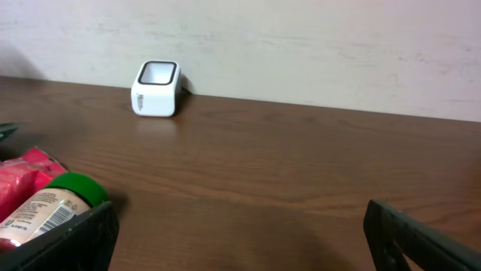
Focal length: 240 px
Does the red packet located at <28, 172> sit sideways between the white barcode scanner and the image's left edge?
Yes
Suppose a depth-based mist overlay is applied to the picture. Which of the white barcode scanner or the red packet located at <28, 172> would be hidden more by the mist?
The white barcode scanner
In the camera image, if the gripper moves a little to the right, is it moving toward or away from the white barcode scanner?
Away from
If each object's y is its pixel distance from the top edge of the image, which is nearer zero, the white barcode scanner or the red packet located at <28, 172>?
The white barcode scanner
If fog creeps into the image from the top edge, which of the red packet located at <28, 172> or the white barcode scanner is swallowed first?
The white barcode scanner
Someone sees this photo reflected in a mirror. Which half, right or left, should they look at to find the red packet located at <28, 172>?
Right
